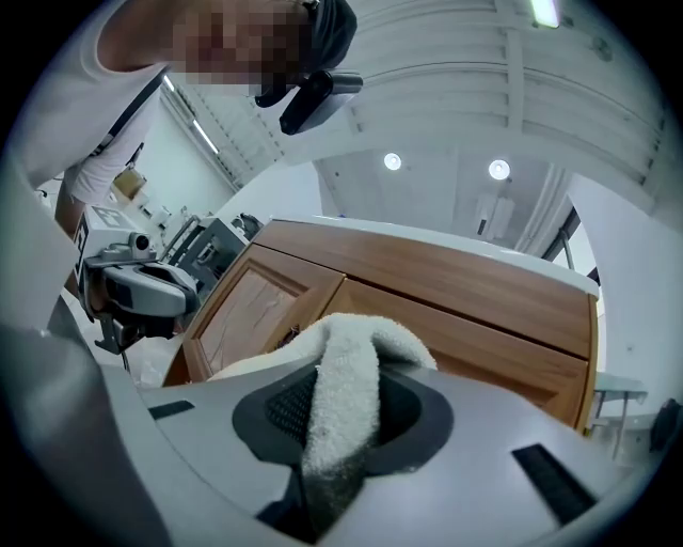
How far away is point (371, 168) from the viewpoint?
5.357 m

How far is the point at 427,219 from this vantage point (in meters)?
5.940

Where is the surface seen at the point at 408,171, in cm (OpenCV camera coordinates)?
(219.5, -354.8, 475.5)

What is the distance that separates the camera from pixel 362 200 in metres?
6.965

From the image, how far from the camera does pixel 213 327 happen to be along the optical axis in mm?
248

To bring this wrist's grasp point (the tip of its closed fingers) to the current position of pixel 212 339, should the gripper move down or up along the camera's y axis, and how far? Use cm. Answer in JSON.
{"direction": "down", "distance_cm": 6.2}

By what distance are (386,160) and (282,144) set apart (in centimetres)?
321.4

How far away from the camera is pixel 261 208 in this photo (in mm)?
3025

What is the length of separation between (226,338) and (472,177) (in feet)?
19.936

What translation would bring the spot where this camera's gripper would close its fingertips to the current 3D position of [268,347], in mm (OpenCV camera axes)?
(-84, 34, 67)

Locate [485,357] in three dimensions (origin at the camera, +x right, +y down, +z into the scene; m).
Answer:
(0.113, 0.066, 0.096)

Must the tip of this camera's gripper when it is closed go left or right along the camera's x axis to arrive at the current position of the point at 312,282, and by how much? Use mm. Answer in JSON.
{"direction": "left", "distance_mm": 34}

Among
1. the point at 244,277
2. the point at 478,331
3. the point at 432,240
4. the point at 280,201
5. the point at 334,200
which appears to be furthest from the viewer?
the point at 334,200

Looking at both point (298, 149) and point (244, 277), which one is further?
point (298, 149)

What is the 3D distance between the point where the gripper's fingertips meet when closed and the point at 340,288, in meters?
0.085

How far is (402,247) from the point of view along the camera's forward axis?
0.186 metres

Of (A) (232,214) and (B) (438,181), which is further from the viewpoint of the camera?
(B) (438,181)

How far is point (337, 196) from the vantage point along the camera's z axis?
754.2 centimetres

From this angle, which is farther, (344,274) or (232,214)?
(232,214)

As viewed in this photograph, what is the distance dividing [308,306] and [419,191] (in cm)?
649.7

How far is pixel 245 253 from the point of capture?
13.03 inches

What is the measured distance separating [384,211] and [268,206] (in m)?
5.221

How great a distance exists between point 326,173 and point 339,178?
722 mm

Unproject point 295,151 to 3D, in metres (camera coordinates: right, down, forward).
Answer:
(-0.955, -2.413, 2.616)

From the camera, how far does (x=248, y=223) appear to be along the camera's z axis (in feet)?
7.256

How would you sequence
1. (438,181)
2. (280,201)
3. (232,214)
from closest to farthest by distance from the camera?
(232,214) → (280,201) → (438,181)

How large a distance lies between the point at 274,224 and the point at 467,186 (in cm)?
604.6
